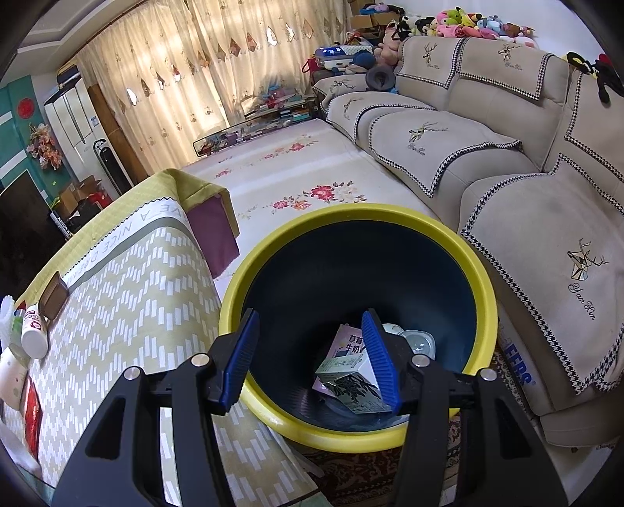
Operator: Tell which is farther away: pixel (458, 203) or pixel (408, 322). Tell me briefly.
Robot: Pixel (458, 203) is the farther one.
Operator: Which is the more faraway one, pixel (123, 360) or the bin at (484, 289)? Tell me briefly.
Robot: I think the bin at (484, 289).
Operator: whats closer to the camera pixel (481, 234) or pixel (148, 137)
Tell me briefly.
Robot: The closer one is pixel (481, 234).
Operator: distance from camera to pixel (126, 155), in inches? Tell me briefly.
Robot: It's about 74.0 in away.
Operator: Depth reading at pixel (184, 151), in inches? Tell me briefly.
Robot: Roughly 90.5 in from the viewpoint.
